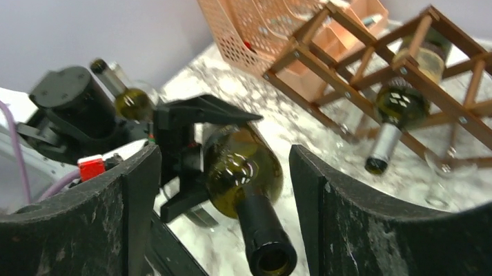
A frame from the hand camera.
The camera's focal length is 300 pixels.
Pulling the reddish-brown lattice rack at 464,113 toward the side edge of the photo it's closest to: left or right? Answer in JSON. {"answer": "right"}
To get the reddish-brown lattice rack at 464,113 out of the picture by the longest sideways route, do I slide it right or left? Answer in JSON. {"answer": "left"}
